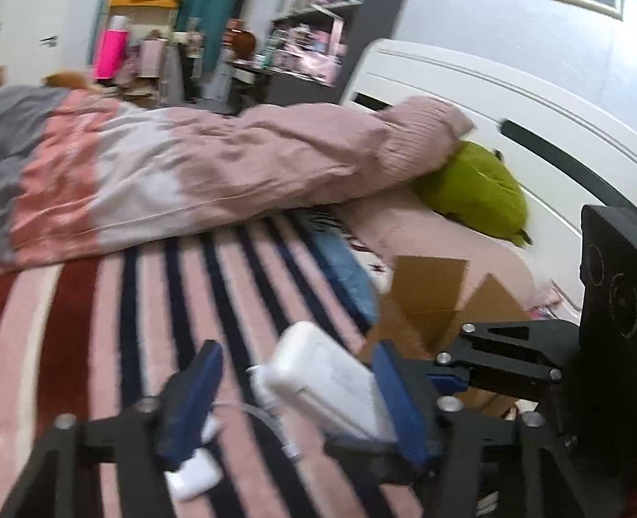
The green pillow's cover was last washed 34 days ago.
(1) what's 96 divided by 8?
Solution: 12
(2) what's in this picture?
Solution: A bedroom seen from a gripper camera, with black and blue jaws near a white plastic device over a striped bed.
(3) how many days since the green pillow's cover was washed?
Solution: 34 days
(4) distance from camera to the point at (384, 105)? No need to be exact.
Solution: Its depth is about 1191 mm.
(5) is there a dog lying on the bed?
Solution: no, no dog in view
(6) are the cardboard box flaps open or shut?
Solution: The flaps are open.
